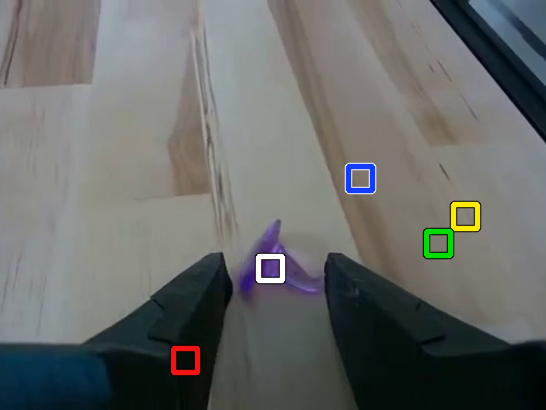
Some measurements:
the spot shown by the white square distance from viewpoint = 0.106 m.
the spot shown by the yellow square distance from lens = 0.124 m.
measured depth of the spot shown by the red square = 0.061 m.
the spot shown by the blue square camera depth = 0.128 m.
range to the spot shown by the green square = 0.117 m.
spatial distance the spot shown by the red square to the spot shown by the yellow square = 0.102 m.
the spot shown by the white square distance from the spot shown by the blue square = 0.046 m.
